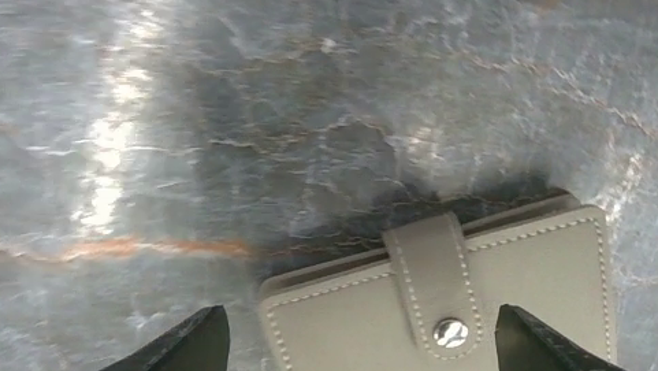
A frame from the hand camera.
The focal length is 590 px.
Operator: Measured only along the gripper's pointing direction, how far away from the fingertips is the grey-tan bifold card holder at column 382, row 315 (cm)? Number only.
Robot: 1.5
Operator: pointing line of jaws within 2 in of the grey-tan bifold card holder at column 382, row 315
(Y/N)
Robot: Y
